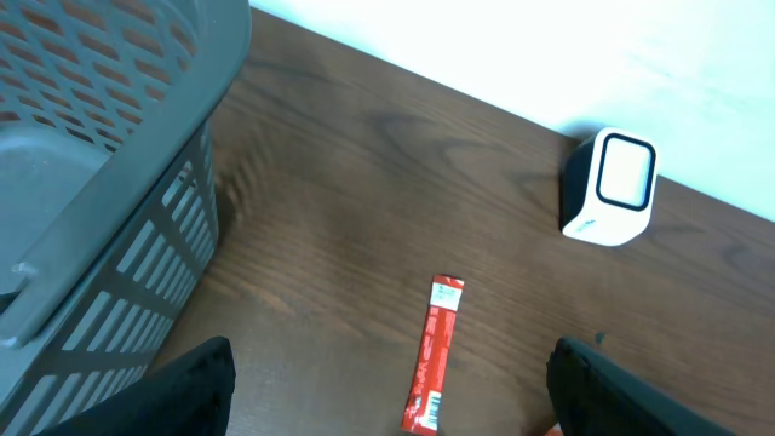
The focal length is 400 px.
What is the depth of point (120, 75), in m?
0.269
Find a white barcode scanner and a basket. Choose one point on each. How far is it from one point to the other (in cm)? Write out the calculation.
White barcode scanner: at (609, 173), depth ~ 45.4 cm
Basket: at (119, 67), depth ~ 24.8 cm
Difference in the image plane ~ 42.9 cm
Depth difference = 45.4 - 24.8 = 20.6 cm
Total distance = sqrt(difference in the image plane**2 + depth difference**2) = sqrt(42.9**2 + 20.6**2) = 47.6 cm
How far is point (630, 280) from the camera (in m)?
0.498
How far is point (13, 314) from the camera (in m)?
0.106
